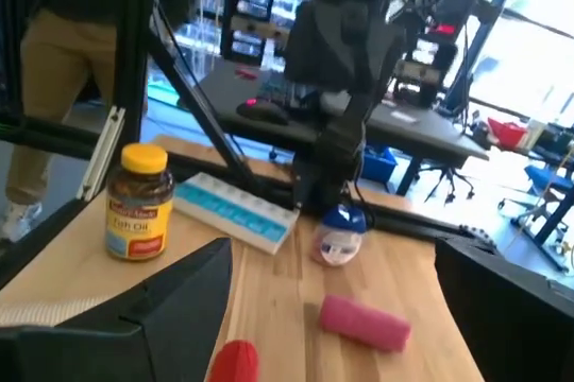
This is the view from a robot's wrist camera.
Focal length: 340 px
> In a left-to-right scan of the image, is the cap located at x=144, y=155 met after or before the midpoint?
Before
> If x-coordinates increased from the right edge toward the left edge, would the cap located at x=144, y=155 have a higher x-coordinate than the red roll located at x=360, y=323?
Yes
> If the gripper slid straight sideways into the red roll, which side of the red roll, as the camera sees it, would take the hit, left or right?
Left
